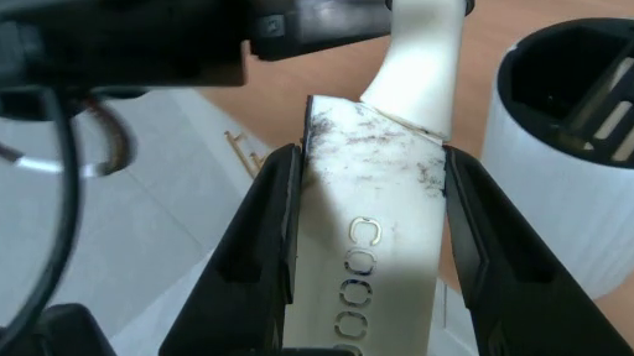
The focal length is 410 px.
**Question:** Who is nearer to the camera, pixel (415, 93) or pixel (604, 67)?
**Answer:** It's pixel (415, 93).

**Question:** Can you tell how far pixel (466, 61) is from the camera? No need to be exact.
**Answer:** I'd estimate 0.57 metres.

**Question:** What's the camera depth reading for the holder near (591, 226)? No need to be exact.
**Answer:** That's 0.25 metres.

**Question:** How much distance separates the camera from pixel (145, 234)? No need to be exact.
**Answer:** Approximately 1.17 metres.

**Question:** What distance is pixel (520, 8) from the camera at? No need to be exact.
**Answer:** 0.62 metres, roughly.

